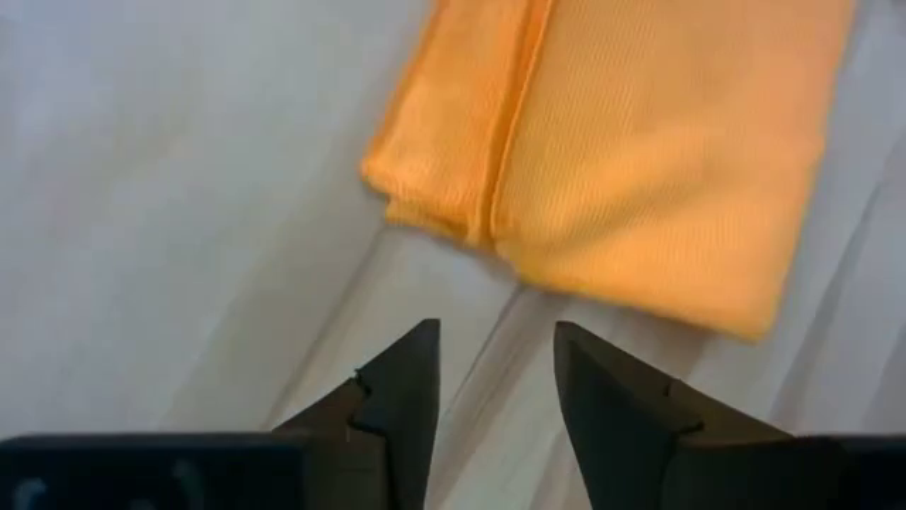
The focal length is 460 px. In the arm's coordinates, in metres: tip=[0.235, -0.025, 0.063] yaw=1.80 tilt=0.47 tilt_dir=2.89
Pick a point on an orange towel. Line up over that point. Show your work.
Orange towel: pixel (599, 142)
Where the gripper would land: (445, 320)
Offset right in the image ≈ 0.053 m
Offset up in the image ≈ 0.066 m
Image right, in the arm's axes = (cos(yaw), sin(yaw)) = (cos(1.80), sin(1.80)) = (-0.227, 0.974)
Image up, in the arm's axes = (-sin(yaw), cos(yaw)) = (-0.974, -0.227)
Move = offset right × image right + offset up × image up = 0.053 × (-0.227, 0.974) + 0.066 × (-0.974, -0.227) = (-0.076, 0.037) m
New position = tip + move = (0.235, -0.025) + (-0.076, 0.037) = (0.159, 0.012) m
Length of the move = √((-0.076)² + 0.037²) = 0.085 m
Lined up before moving (within 0.02 m)? 0.085 ≥ 0.02, so no
